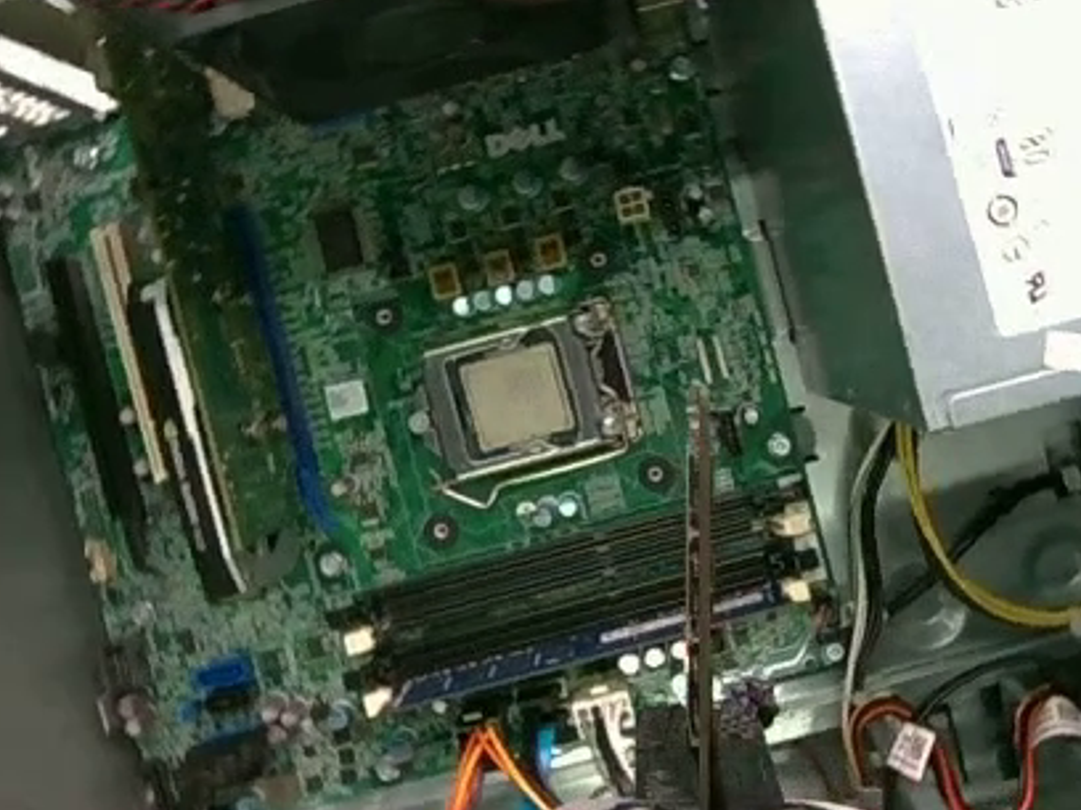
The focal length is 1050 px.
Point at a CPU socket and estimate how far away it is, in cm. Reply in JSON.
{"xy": [525, 398], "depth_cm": 35.1}
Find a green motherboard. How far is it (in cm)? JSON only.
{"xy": [380, 363], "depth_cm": 35.6}
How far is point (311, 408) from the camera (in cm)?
35.7
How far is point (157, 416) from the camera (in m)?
0.29
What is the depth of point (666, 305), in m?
0.36
